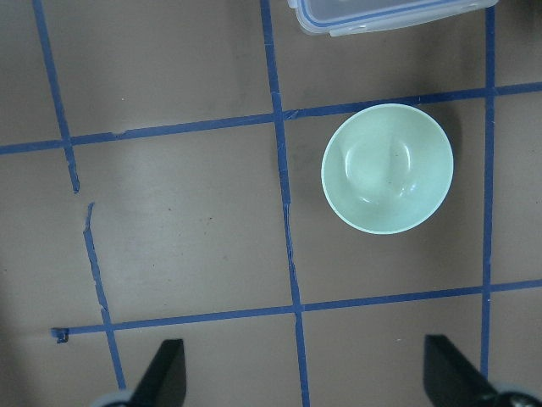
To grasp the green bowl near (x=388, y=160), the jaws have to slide right.
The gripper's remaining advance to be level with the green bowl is 30.2 centimetres.
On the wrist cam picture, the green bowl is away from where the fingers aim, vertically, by 7.4 centimetres up.
